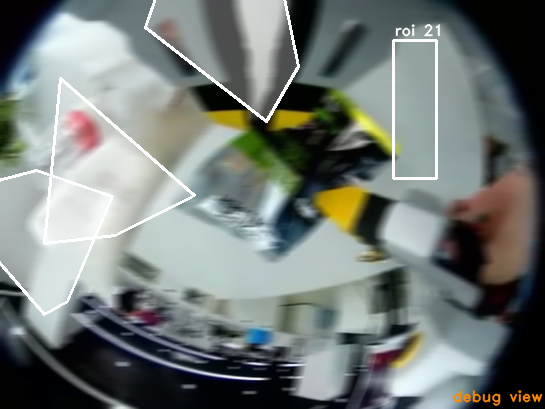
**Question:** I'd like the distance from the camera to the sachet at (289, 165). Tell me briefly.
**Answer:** 139mm from the camera.

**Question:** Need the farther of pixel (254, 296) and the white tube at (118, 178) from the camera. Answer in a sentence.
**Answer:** Pixel (254, 296) is further.

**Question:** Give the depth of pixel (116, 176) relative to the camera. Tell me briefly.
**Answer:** Maybe 62mm.

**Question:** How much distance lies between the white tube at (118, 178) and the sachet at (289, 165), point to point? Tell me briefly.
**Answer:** Roughly 119mm.

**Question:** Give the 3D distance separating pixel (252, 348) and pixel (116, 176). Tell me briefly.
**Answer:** About 5322mm, straight-line.

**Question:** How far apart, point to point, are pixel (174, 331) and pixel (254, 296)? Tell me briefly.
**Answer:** 5299mm or so.

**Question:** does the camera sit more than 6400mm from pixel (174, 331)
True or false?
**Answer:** false

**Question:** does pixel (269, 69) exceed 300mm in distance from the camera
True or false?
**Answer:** false

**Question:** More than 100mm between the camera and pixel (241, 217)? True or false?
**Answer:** true

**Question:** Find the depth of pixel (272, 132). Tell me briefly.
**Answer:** 129mm from the camera.

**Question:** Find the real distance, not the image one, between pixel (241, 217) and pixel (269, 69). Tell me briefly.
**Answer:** 136mm or so.

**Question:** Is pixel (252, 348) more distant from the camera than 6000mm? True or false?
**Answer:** false

